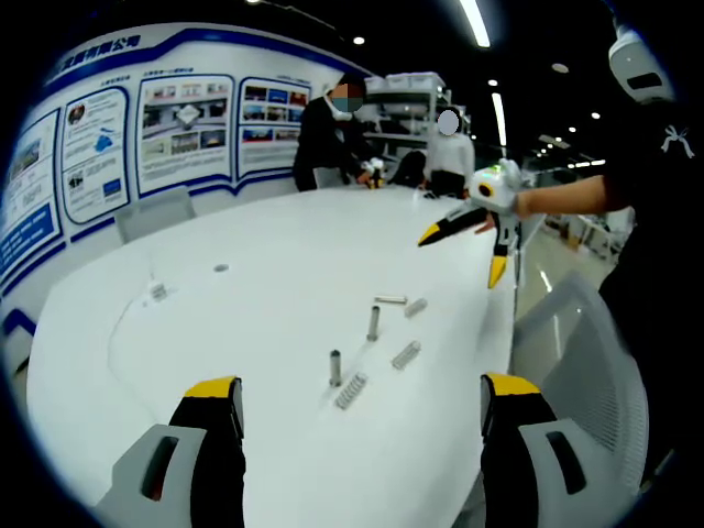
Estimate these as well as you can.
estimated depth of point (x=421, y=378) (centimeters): 28
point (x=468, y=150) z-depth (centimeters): 161
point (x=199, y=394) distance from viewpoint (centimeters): 7
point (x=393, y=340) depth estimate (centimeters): 34
